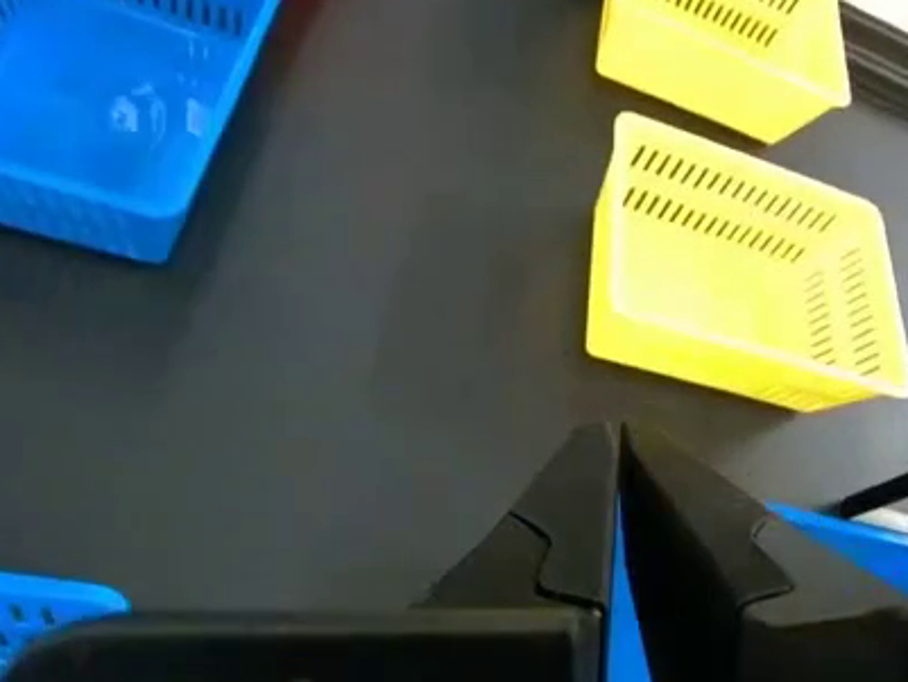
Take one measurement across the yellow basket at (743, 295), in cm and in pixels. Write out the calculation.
True span ≈ 11.3 cm
Opposite edges: (728, 389), (786, 170)
Span in the image = √((786 - 728)² + (389 - 170)²) = 227 px
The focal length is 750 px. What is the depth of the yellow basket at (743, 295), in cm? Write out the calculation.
Depth = focal length · true span / span in the image = 750 · 11.3 / 227 = 37.3 cm
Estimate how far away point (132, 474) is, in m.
0.25
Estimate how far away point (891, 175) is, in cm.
50.6
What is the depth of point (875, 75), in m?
0.54
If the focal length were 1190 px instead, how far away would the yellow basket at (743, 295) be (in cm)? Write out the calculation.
Depth = focal length · true span / span in the image = 1190 · 11.3 / 227 = 59.2 cm
